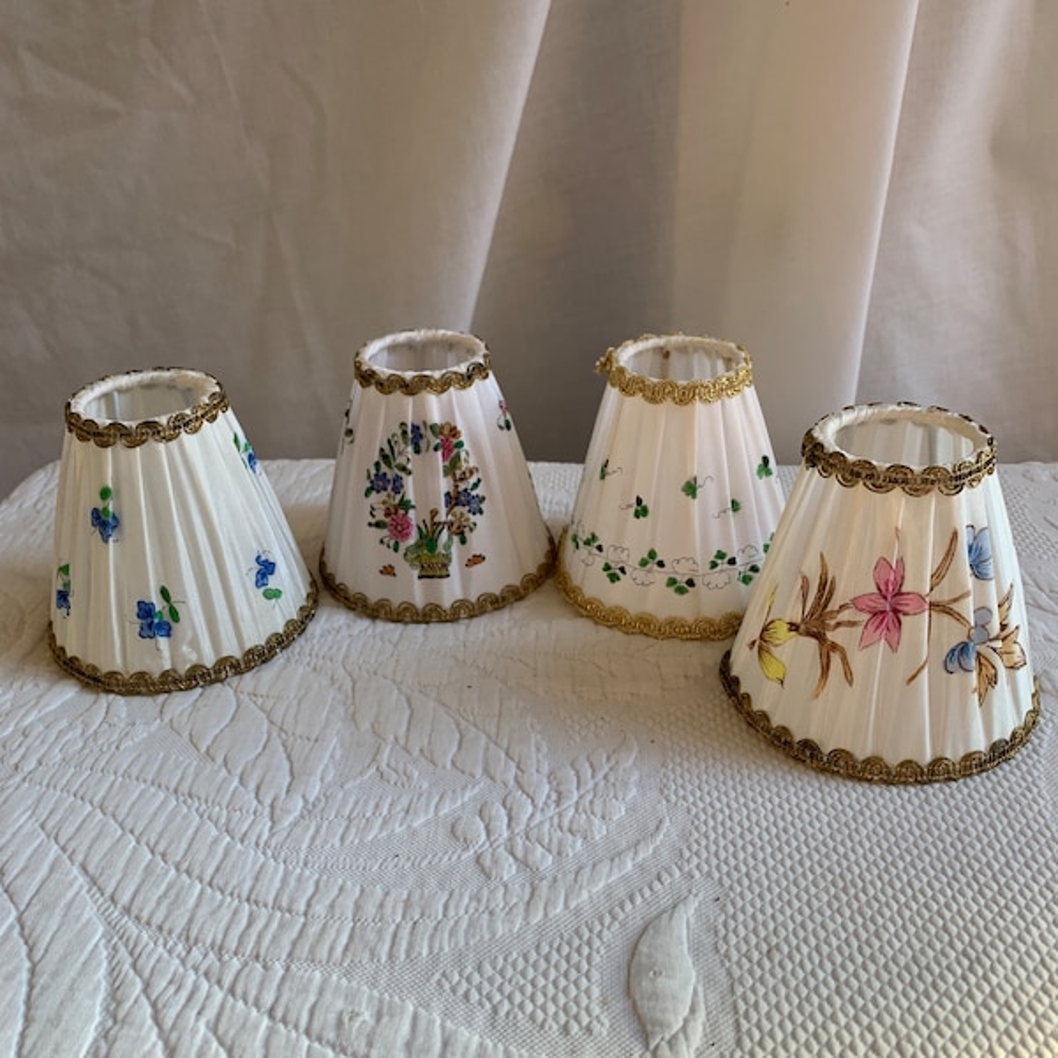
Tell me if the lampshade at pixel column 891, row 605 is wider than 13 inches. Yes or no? No.
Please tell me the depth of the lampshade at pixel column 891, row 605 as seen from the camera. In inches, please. 24.4 inches.
